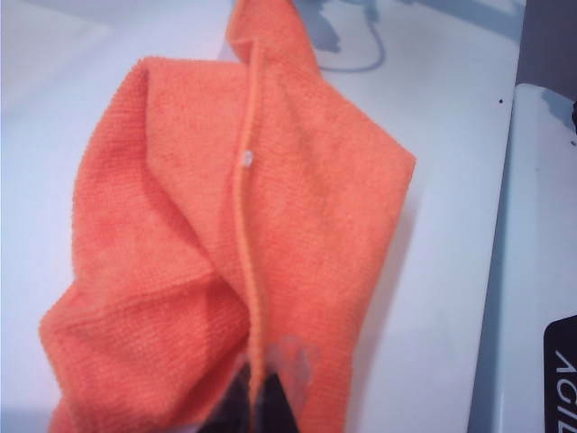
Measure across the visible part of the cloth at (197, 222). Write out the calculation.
True size ≈ 11.9 cm
Edge pixels: (75, 192), (379, 268)
Size in pixels = √((379 - 75)² + (268 - 192)²) = 313 px
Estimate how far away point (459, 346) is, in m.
0.199
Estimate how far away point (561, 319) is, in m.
0.235
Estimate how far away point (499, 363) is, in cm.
20.8
